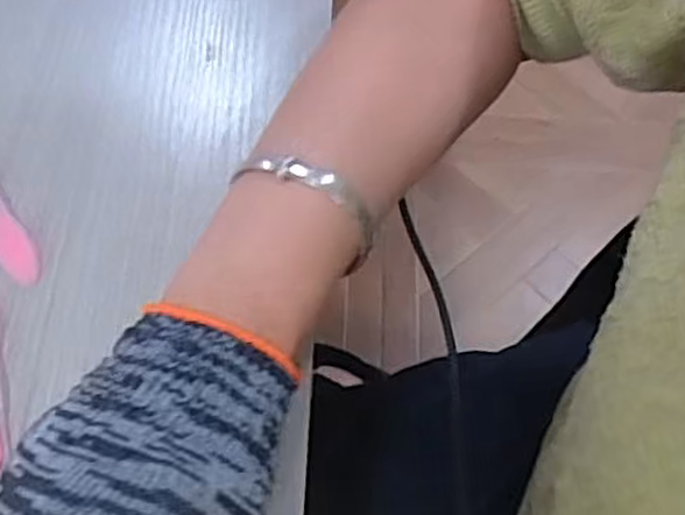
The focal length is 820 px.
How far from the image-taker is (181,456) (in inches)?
9.07

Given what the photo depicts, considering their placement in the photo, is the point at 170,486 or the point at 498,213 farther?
the point at 498,213

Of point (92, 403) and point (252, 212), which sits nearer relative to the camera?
point (92, 403)

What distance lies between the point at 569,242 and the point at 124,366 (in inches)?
40.64

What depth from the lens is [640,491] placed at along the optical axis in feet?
0.785

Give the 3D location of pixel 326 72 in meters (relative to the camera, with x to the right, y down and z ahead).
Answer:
(-0.006, -0.069, 0.303)

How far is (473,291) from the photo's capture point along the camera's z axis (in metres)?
1.211

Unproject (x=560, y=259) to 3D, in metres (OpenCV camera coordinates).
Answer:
(0.319, 0.002, 1.209)

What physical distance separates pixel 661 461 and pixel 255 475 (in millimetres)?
115

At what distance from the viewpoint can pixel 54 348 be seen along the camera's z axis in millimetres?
314

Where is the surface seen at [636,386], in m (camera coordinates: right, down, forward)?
(0.086, 0.038, 0.243)

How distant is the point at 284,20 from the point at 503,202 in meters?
0.788

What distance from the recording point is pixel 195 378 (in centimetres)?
24.9

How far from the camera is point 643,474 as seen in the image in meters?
0.237

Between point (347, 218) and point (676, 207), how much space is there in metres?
0.105

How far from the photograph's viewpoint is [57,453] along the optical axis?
0.767 feet

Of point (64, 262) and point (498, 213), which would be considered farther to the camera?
point (498, 213)

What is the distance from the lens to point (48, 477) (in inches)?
8.88

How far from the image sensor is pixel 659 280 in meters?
0.254

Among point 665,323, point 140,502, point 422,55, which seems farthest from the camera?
point 422,55

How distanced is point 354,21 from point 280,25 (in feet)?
0.487

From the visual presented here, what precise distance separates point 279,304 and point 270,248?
0.063ft

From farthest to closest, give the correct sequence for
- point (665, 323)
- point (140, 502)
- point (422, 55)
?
point (422, 55) > point (665, 323) > point (140, 502)
